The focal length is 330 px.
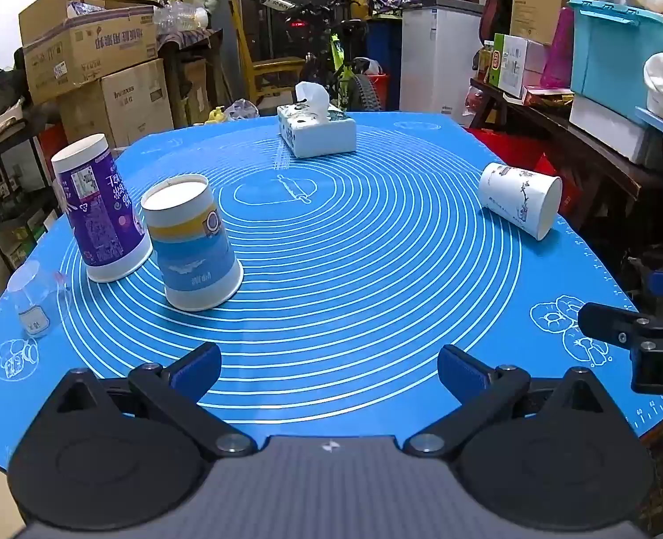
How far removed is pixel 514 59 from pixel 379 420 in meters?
1.108

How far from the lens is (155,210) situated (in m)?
0.182

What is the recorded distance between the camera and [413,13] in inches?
50.83

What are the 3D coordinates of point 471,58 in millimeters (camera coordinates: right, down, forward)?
(611, -921, 1136)

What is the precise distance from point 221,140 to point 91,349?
16.58 inches

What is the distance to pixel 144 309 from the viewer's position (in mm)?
229

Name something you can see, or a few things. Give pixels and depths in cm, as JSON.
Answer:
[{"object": "tissue box", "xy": [317, 131], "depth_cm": 40.5}, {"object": "yellow-and-blue cup", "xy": [193, 244], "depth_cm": 20.1}]

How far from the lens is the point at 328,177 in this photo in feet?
1.253

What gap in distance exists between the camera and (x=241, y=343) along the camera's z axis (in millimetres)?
206

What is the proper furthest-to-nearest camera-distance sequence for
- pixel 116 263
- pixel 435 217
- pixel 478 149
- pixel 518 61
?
pixel 518 61, pixel 478 149, pixel 435 217, pixel 116 263

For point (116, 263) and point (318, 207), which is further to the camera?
point (318, 207)

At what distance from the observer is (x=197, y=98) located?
4.641 ft

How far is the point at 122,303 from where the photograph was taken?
0.762ft

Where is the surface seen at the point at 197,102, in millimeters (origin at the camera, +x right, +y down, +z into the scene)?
(-675, -841, 1417)

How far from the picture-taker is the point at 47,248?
0.301 meters

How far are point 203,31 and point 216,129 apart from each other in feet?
3.743

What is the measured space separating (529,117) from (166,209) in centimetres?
97.9

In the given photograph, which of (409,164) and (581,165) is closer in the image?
(409,164)
